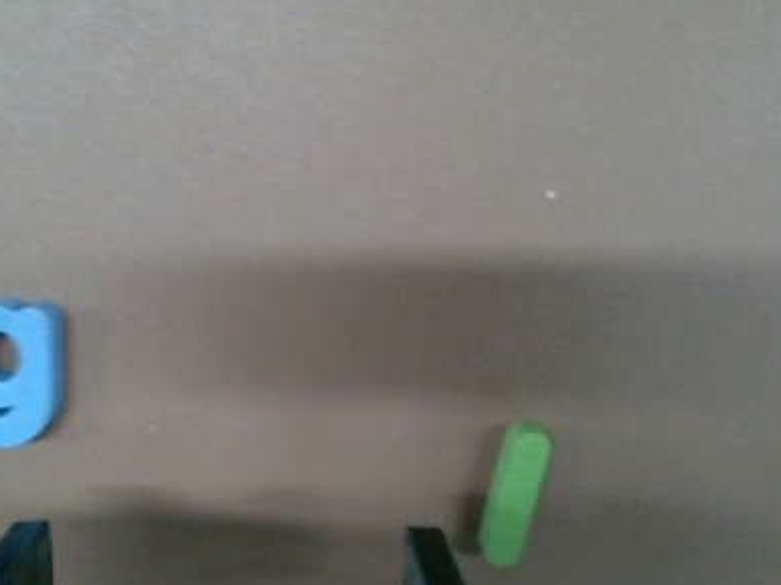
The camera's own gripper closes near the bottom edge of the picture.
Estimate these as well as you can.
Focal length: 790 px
[request] Is the green bar on the gripper's line, within 0.03 metres?
[reply] Nope.
